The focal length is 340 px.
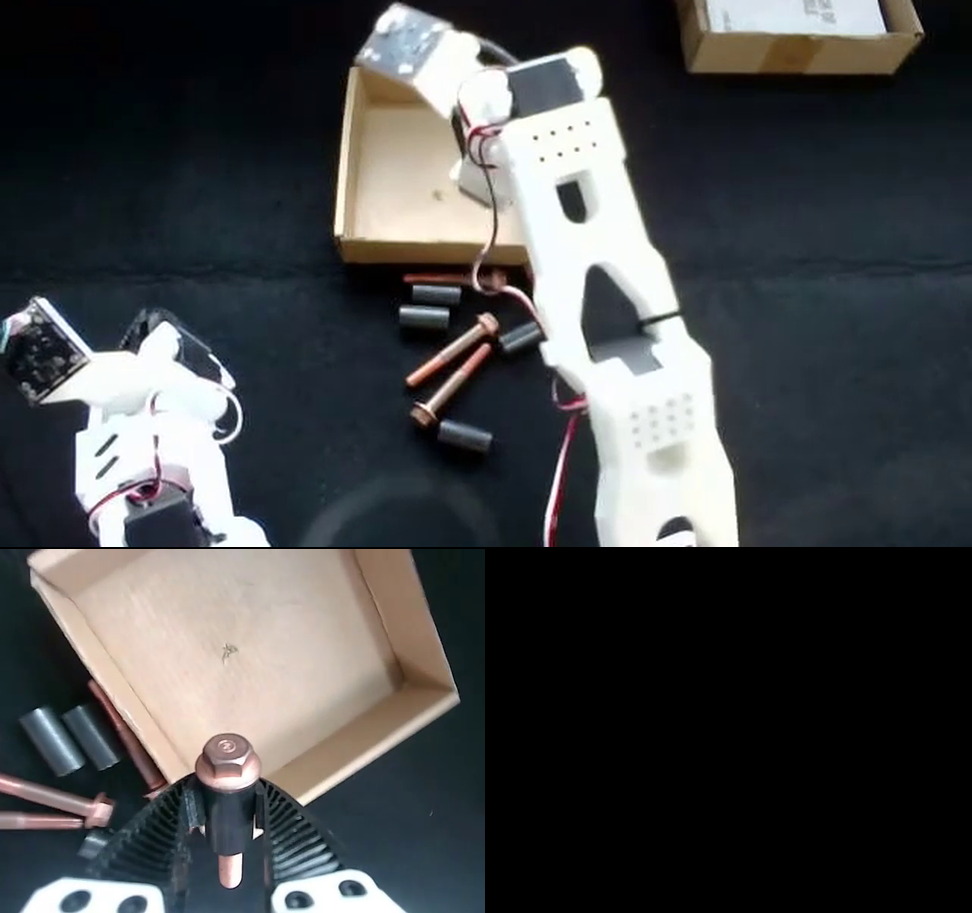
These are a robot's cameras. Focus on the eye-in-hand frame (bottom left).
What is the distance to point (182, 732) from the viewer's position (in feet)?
0.675

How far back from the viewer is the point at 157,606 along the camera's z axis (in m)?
0.192

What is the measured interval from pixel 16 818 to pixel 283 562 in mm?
208

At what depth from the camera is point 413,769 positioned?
250mm

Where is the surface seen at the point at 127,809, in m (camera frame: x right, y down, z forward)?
(-0.076, 0.047, 0.210)

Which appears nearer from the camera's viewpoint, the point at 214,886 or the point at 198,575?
the point at 198,575

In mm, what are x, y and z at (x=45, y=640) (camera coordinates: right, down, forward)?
(-110, -49, 185)

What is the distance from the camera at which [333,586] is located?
0.211 meters

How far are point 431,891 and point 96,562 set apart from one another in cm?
32.3

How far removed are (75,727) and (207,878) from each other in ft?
0.422

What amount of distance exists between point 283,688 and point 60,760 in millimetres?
134

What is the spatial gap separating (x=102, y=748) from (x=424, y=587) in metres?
0.224

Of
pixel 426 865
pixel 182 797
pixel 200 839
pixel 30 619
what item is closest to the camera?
pixel 182 797

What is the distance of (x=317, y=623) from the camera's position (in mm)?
213

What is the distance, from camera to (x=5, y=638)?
181 millimetres

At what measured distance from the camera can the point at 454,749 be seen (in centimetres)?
25.4

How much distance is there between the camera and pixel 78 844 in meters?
0.209

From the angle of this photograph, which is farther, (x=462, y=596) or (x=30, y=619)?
(x=462, y=596)

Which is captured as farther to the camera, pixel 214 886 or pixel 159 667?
pixel 214 886

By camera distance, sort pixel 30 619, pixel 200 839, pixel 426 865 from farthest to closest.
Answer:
pixel 426 865
pixel 200 839
pixel 30 619

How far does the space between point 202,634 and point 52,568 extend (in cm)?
8.0

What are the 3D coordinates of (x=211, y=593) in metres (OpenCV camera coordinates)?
(-0.023, -0.079, 0.197)

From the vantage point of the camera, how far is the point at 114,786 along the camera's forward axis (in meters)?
0.206
